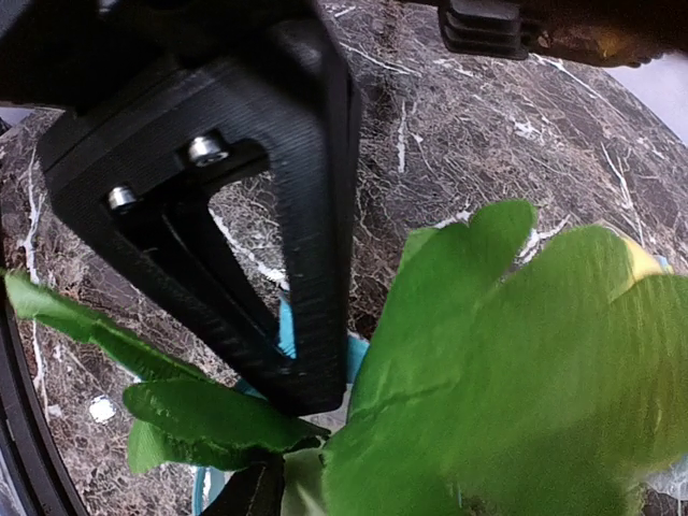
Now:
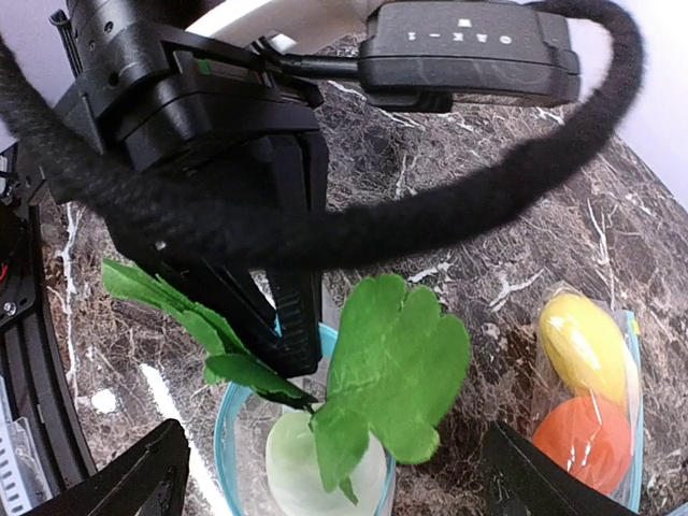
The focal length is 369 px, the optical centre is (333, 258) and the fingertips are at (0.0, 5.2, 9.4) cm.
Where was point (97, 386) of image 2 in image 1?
[68, 391]
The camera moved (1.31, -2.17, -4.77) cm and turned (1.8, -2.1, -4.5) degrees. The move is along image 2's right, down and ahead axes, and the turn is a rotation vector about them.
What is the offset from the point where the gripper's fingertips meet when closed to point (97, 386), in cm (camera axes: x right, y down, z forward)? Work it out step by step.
Match in image 1: (68, 391)
Lens distortion: too large to triangulate
Depth by eye ≈ 24.7 cm
Right of the camera ≈ -19.4 cm
Down from the camera ≈ 10.4 cm
Offset = (right, down, depth) − fingertips = (-19.4, 10.4, 24.7) − (0.0, 5.2, 9.4) = (-19.4, 5.2, 15.3) cm
Between the fingers? no
